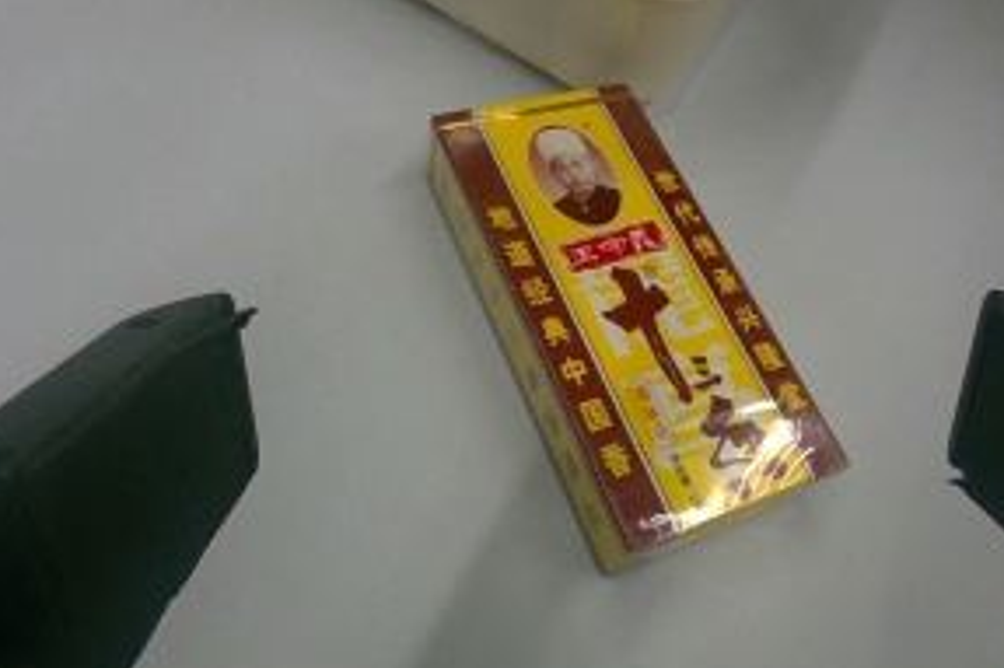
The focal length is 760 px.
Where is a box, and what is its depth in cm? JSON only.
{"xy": [683, 428], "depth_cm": 16.7}
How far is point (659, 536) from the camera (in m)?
0.15
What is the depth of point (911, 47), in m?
0.29
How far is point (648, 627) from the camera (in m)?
0.17
